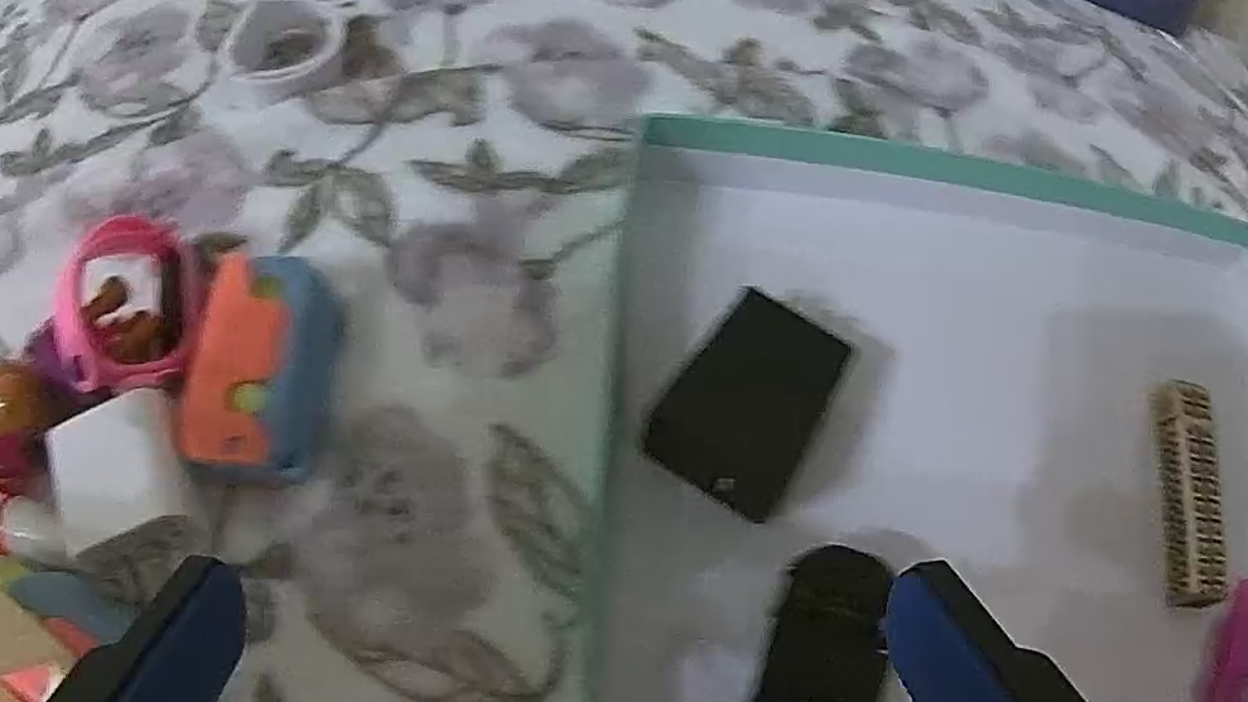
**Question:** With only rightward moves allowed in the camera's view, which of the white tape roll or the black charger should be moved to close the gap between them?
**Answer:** the white tape roll

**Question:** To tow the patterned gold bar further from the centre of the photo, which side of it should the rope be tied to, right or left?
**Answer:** right

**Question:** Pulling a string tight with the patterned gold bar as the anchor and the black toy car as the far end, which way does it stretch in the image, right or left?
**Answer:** left

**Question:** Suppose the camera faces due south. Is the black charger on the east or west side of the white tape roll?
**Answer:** west

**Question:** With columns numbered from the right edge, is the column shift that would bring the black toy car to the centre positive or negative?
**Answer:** positive

